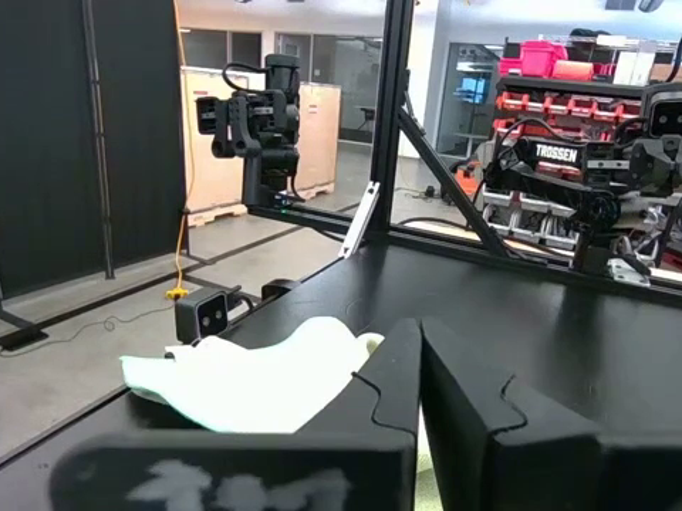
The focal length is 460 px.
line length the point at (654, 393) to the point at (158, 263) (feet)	9
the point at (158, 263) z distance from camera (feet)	9
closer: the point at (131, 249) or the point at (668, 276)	point at (668, 276)
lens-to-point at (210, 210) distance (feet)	11
